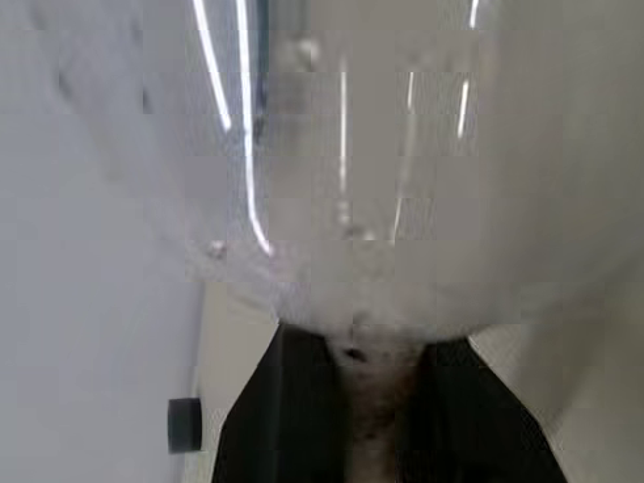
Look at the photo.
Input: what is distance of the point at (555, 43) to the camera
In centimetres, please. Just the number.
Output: 8.0
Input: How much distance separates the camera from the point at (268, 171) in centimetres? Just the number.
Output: 7.8
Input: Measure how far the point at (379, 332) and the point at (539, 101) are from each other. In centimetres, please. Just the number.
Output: 4.4
